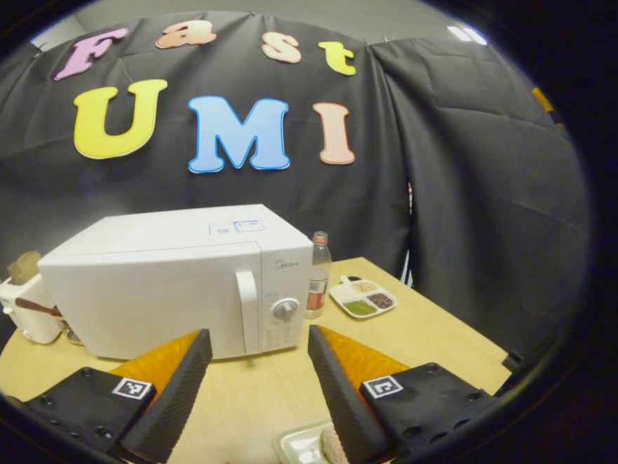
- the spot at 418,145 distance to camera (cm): 88.6
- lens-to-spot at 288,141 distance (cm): 80.8
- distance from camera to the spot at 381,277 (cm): 71.4
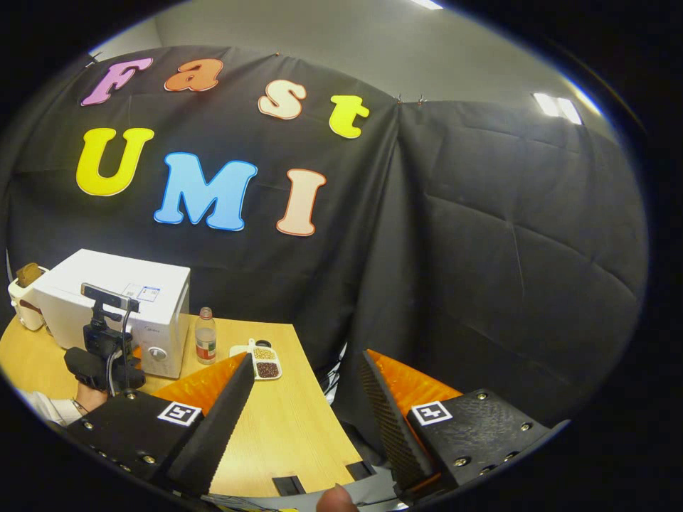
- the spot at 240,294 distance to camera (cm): 76.5
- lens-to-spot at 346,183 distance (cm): 88.8
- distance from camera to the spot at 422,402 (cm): 8.1
